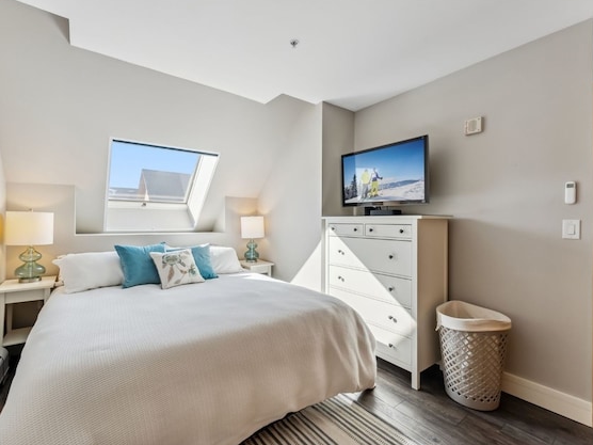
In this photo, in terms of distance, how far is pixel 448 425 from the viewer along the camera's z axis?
69.9 inches

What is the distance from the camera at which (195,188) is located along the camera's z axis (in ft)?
12.1

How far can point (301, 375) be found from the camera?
1660 mm

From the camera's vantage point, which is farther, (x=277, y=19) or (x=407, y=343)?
(x=407, y=343)

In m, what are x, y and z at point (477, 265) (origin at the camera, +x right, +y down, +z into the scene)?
(1.38, 0.33, 2.30)

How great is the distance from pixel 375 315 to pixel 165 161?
9.02 ft

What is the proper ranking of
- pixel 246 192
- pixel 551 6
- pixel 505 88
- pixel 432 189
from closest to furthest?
pixel 551 6, pixel 505 88, pixel 432 189, pixel 246 192

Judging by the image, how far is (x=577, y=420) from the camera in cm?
183

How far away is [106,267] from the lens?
2.40 meters

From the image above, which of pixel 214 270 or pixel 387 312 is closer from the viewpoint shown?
pixel 387 312

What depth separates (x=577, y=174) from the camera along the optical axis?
1858mm

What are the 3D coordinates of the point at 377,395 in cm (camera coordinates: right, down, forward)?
(55, 119, 206)

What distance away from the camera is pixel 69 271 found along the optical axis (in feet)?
7.43

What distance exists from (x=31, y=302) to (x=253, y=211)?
244cm

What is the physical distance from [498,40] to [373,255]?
1.73m

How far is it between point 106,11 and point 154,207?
7.39 ft

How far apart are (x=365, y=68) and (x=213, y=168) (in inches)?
76.6

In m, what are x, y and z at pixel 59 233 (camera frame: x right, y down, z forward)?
(-2.24, 0.10, 2.73)

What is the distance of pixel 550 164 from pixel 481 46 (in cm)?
94

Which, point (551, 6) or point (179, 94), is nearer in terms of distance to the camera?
point (551, 6)

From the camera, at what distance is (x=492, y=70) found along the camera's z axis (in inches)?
87.9

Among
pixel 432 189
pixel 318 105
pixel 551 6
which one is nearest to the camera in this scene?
pixel 551 6

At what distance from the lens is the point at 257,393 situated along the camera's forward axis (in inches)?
58.1
